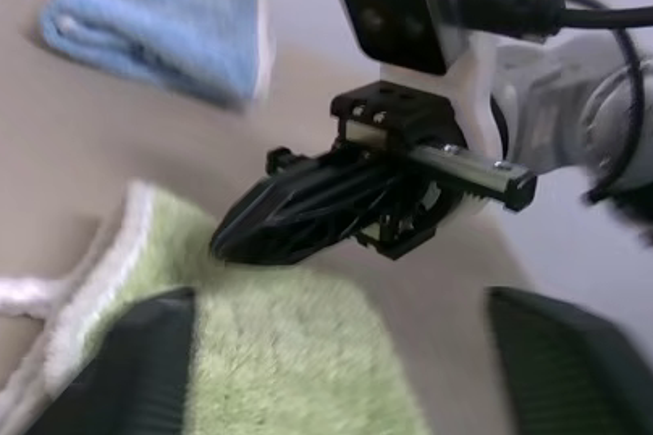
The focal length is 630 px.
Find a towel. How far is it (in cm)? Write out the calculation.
Pixel: (149, 20)
Opposite edges: (48, 3), (273, 49)
Size in pixels = √((273 − 48)² + (49 − 3)²) = 230 px
Physical size ≈ 14.6 cm
Depth = focal length × physical size / size in pixels = 630 × 14.6 / 230 = 40.0 cm
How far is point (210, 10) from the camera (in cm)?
41.1
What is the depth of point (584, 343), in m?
0.078
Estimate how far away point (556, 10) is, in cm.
19.3
